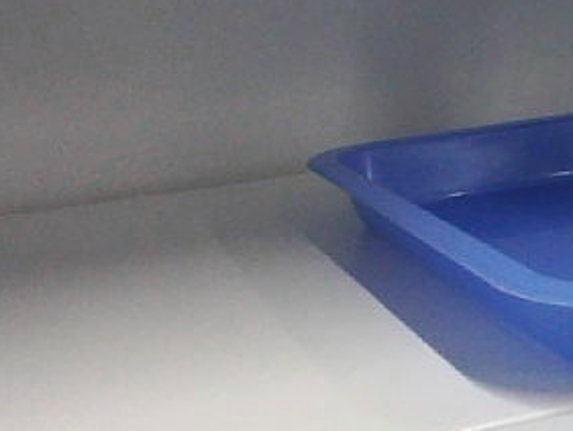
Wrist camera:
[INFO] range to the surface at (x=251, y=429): 26.6 centimetres
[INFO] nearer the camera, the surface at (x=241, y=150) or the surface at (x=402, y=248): the surface at (x=402, y=248)
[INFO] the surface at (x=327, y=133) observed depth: 60.4 centimetres
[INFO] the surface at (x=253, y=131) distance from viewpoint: 59.4 centimetres
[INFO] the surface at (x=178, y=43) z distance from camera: 57.3 centimetres
